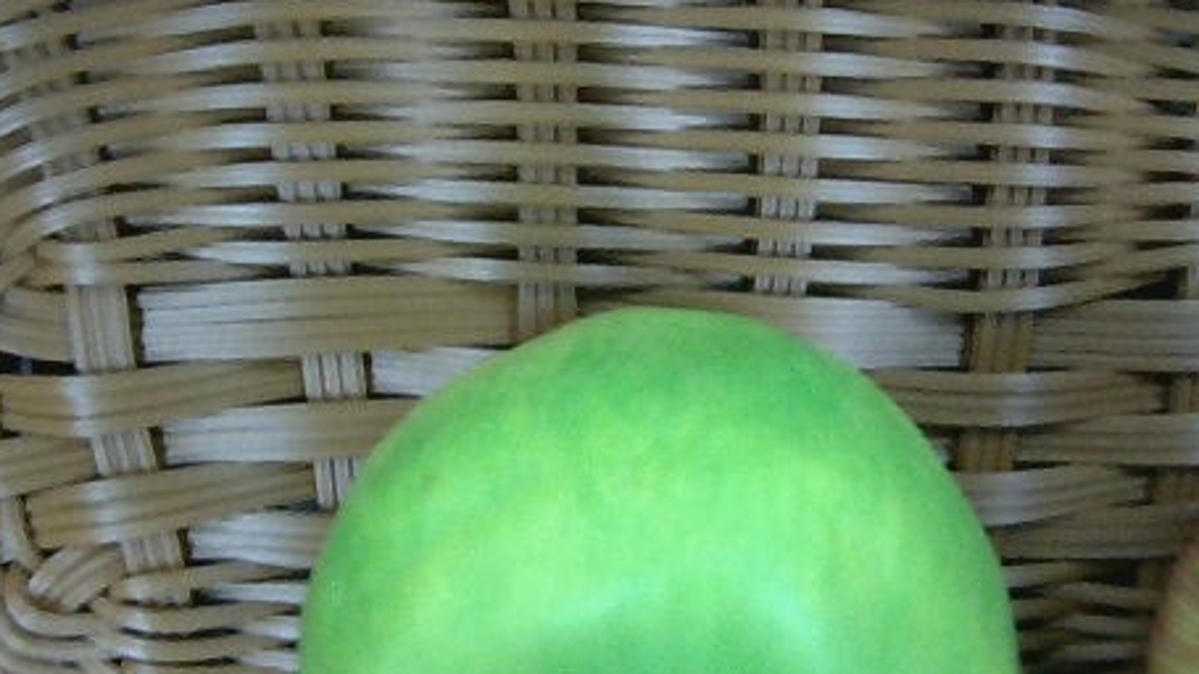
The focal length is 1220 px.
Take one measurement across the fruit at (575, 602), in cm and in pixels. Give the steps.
True size ≈ 7.8 cm
Edge pixels: (306, 602), (1007, 602)
Size in the image = 1007 − 306 = 701 px
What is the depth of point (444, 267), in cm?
17.2
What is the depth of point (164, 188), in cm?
16.9
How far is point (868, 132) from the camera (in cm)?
17.4
